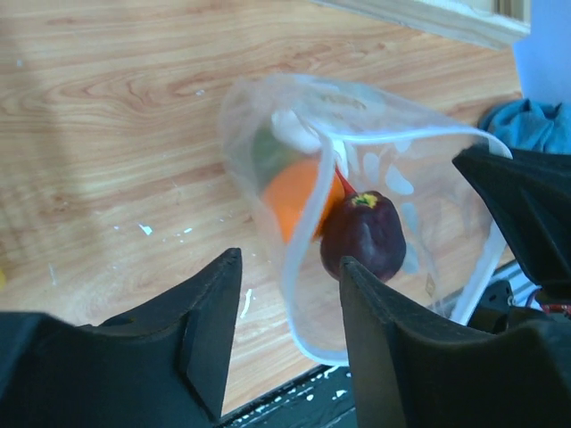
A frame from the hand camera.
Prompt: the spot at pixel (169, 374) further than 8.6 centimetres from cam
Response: No

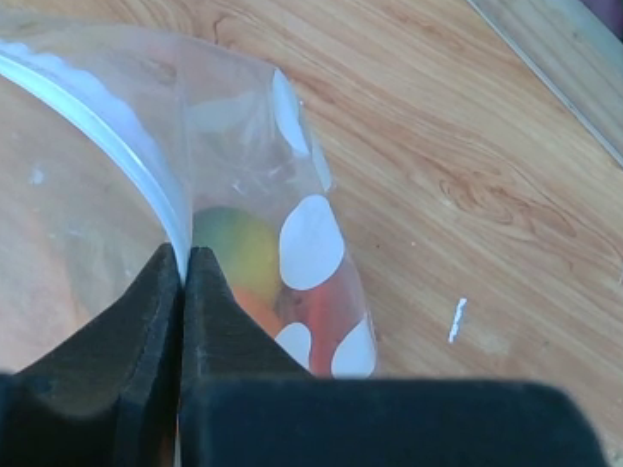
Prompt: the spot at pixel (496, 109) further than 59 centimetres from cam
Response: No

